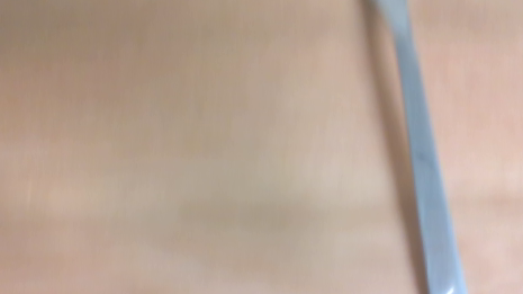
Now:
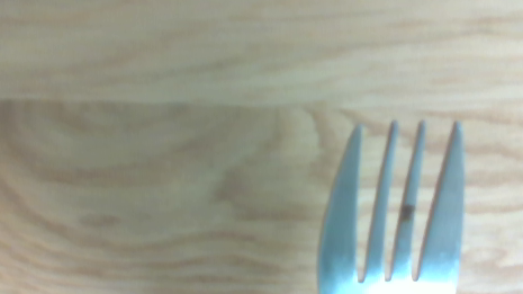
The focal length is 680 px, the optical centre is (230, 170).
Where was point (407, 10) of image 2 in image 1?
out of view
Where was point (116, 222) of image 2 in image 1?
out of view
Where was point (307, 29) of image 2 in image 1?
out of view
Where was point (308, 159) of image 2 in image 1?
out of view
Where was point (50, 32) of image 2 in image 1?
out of view
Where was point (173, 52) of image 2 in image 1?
out of view
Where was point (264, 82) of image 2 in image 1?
out of view
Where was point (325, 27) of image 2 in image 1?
out of view
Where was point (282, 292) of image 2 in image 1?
out of view
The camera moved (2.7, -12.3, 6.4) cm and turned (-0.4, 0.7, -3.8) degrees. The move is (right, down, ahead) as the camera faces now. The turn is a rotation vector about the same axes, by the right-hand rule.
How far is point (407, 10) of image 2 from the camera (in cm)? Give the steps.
Match in image 1: out of view, so can't triangulate
Estimated depth ≈ 17.1 cm
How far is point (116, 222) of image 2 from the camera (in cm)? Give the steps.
Match in image 1: out of view, so can't triangulate
Estimated depth ≈ 17.1 cm
